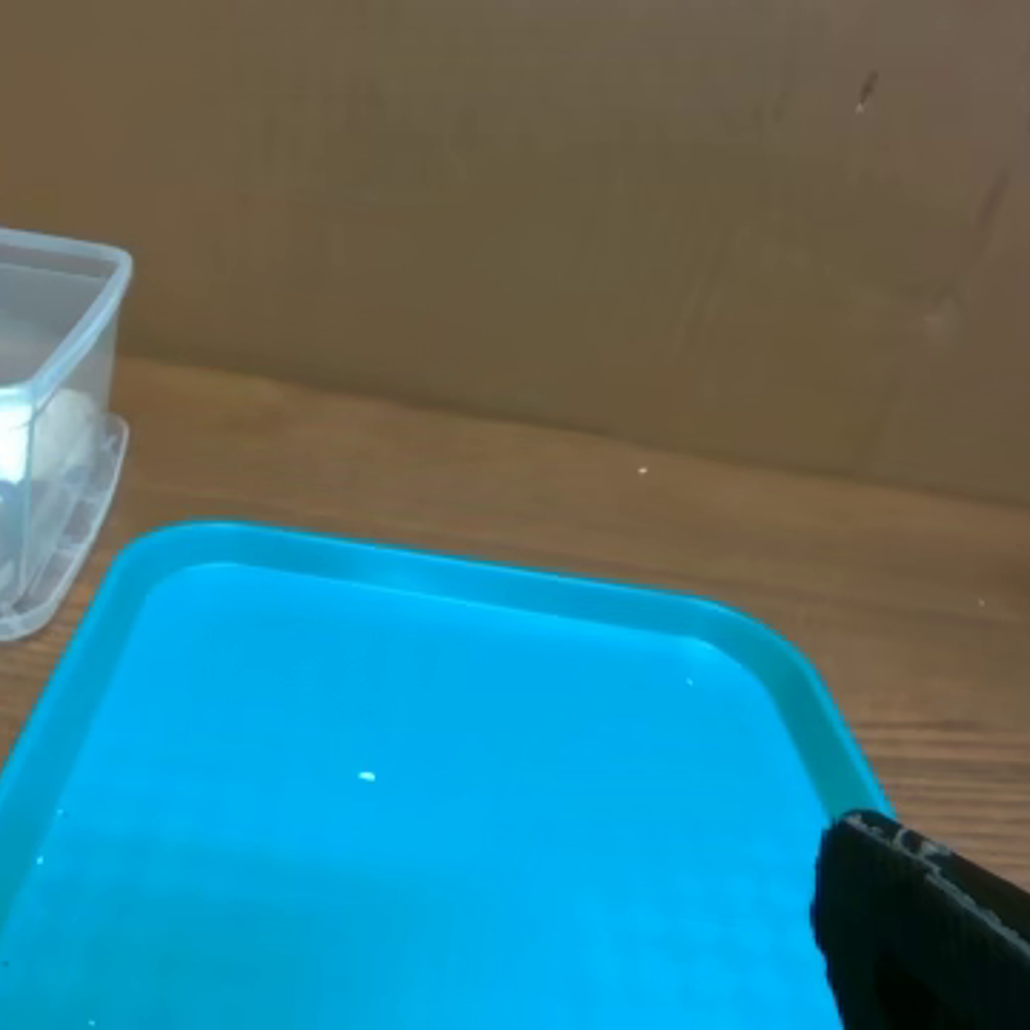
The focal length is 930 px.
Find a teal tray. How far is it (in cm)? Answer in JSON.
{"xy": [422, 791], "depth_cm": 31.9}
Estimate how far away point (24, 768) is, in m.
0.284
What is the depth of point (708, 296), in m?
0.568
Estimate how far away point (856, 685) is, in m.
0.419
